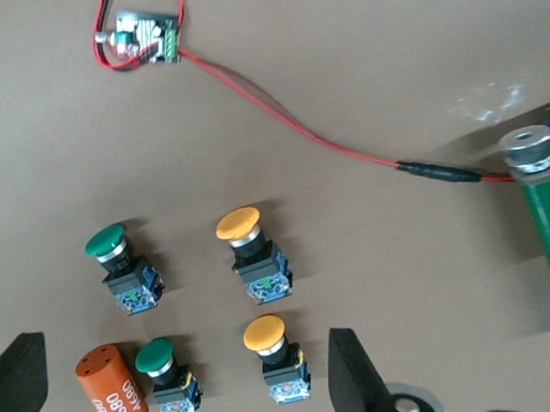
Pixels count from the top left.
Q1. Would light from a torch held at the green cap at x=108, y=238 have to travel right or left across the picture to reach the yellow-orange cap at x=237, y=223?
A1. right

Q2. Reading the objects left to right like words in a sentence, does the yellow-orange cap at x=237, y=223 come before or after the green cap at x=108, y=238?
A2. after

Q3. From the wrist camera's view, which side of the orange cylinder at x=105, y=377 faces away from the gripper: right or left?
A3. left

